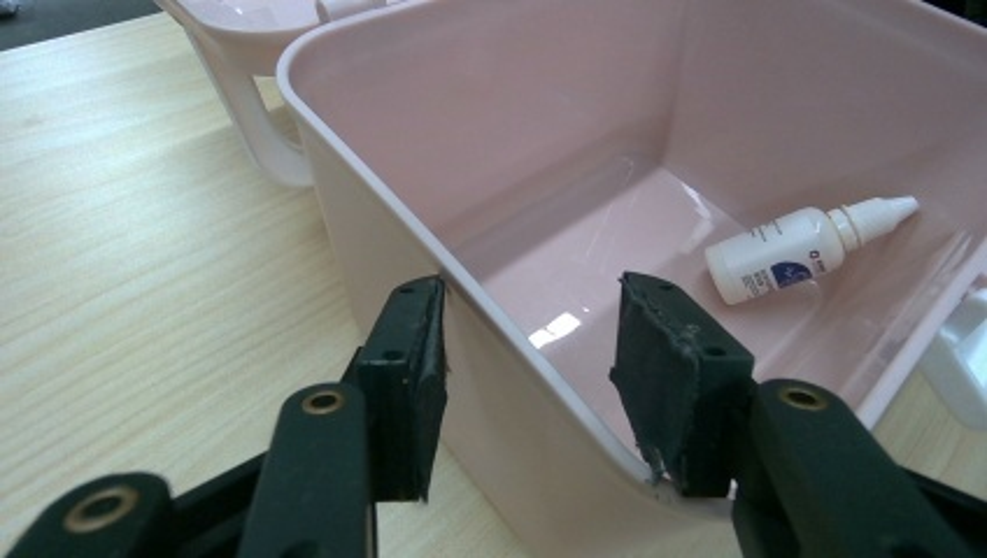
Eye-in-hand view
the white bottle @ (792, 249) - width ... 1in
